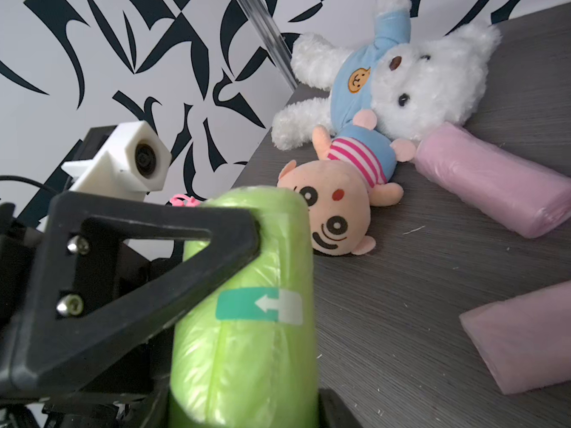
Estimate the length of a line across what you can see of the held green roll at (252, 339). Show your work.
Physical size: about 4.7 cm
Edge pixels: (174, 339), (316, 339)
Size in pixels = 316 - 174 = 142 px
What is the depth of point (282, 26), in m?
0.67
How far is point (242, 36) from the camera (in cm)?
67.9
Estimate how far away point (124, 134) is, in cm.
16.8
